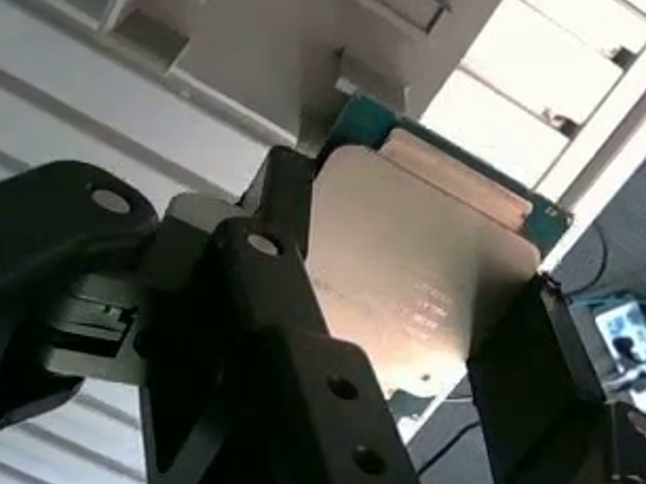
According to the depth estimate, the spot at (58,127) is 0.413 m from the camera.
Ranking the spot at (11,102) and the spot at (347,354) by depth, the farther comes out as the spot at (11,102).
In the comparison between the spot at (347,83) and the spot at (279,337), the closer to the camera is the spot at (279,337).
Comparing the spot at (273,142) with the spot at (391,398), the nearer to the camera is the spot at (391,398).
